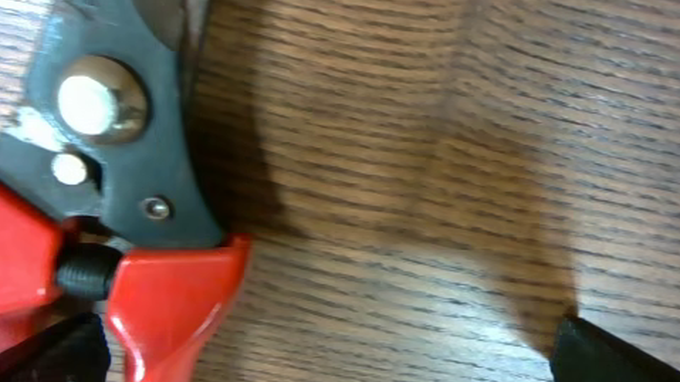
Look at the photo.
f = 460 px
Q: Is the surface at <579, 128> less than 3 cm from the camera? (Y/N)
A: N
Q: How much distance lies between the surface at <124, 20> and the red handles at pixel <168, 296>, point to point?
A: 0.045 m
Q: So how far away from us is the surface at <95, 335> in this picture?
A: 0.091 m
